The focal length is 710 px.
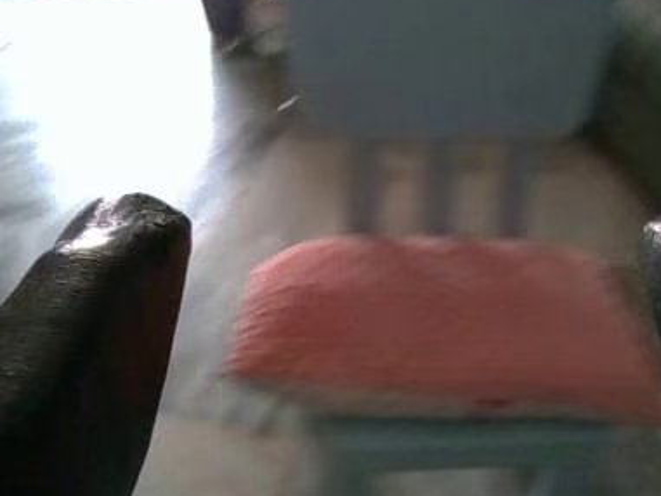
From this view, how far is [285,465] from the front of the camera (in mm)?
990

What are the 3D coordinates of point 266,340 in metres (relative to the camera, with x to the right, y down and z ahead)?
(-0.059, 0.087, 0.687)

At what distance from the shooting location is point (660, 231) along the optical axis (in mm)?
99

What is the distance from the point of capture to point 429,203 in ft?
2.790

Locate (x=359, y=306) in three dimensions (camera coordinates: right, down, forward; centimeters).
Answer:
(3.1, 5.7, 72.2)

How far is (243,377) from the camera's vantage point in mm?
662

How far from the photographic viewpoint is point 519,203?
851 millimetres

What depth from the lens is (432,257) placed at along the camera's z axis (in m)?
0.789

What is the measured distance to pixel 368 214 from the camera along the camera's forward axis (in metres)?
0.846

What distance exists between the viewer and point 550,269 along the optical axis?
0.792m

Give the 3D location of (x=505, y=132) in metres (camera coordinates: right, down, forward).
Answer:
(0.204, -0.134, 0.812)

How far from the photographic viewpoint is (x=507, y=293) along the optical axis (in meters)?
0.751
